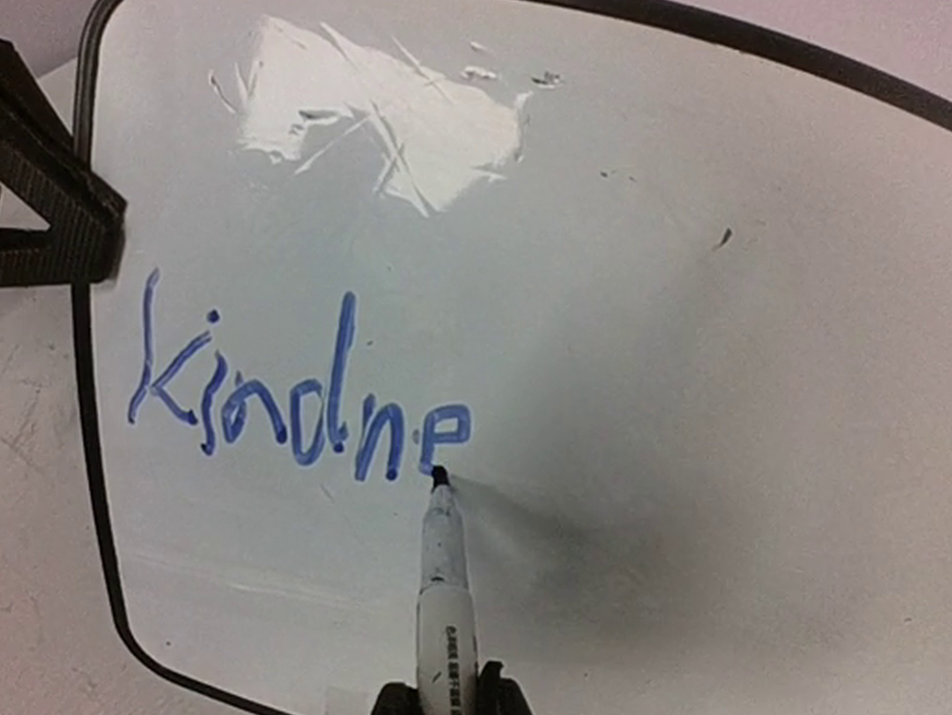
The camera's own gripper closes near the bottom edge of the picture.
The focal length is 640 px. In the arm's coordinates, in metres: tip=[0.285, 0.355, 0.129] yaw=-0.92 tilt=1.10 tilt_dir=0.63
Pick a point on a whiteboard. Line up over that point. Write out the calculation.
Whiteboard: pixel (701, 276)
Spot straight below the gripper: (459, 711)
Error right in the image ≈ 0.044 m
Error up in the image ≈ 0.067 m
Image right, in the arm's axes = (cos(yaw), sin(yaw)) = (cos(-0.92), sin(-0.92)) = (0.606, -0.796)
Image up, in the arm's axes = (-sin(yaw), cos(yaw)) = (0.796, 0.606)
Move = error right × image right + error up × image up = 0.044 × (0.606, -0.796) + 0.067 × (0.796, 0.606) = (0.080, 0.006) m
Goal = tip + move = (0.285, 0.355) + (0.080, 0.006) = (0.365, 0.361) m
Length of the move = √(0.080² + 0.006²) = 0.080 m
Already lined up (within 0.02 m)? 0.080 ≥ 0.02, so no
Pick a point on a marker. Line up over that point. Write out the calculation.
Marker: pixel (445, 591)
Spot straight below the gripper: (459, 711)
Error right in the image ≈ -0.002 m
Error up in the image ≈ 0.020 m
Image right, in the arm's axes = (cos(yaw), sin(yaw)) = (cos(-0.92), sin(-0.92)) = (0.606, -0.796)
Image up, in the arm's axes = (-sin(yaw), cos(yaw)) = (0.796, 0.606)
Move = error right × image right + error up × image up = -0.002 × (0.606, -0.796) + 0.020 × (0.796, 0.606) = (0.015, 0.014) m
Goal = tip + move = (0.285, 0.355) + (0.015, 0.014) = (0.300, 0.369) m
Length of the move = √(0.015² + 0.014²) = 0.021 m
Already lined up (within 0.02 m)? 0.021 ≥ 0.02, so no
